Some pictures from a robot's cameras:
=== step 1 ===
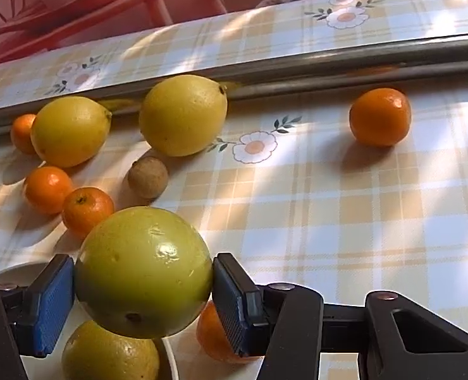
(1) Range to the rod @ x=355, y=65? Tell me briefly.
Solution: It's 31.2 centimeters away.
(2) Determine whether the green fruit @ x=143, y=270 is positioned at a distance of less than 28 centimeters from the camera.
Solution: yes
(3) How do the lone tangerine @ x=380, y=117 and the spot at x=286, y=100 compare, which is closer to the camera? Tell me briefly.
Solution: The lone tangerine @ x=380, y=117 is closest.
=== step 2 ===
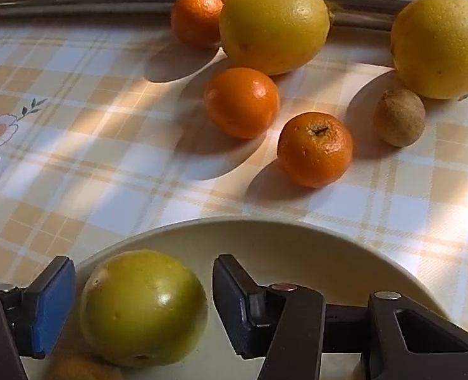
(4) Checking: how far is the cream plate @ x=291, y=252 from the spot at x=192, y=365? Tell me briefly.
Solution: roughly 6.0 centimeters
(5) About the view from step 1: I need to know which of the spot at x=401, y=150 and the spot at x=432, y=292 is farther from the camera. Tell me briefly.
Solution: That's the spot at x=401, y=150.
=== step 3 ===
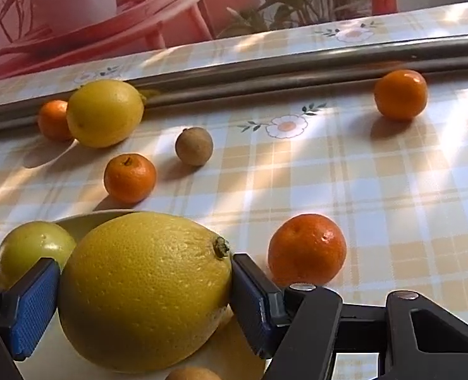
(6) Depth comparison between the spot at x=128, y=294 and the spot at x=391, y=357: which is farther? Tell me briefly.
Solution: the spot at x=128, y=294
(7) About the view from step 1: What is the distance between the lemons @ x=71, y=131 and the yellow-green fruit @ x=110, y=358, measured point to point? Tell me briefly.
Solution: ~19.0 centimeters
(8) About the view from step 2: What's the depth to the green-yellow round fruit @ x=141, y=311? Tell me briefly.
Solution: Maybe 12.8 centimeters.
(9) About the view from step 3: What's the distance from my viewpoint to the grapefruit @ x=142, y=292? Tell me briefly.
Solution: Around 11.8 centimeters.
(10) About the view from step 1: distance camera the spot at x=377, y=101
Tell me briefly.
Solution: 27.2 centimeters or so.
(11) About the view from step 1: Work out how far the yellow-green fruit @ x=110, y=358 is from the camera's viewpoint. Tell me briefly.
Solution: Roughly 19.9 centimeters.
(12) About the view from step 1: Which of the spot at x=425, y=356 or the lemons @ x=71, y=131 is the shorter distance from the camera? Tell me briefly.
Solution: The spot at x=425, y=356 is closest.
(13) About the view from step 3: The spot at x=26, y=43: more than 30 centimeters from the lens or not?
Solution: yes
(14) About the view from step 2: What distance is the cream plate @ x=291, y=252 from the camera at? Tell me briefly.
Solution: Approximately 18.6 centimeters.
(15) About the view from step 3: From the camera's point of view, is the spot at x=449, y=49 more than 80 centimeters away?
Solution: no
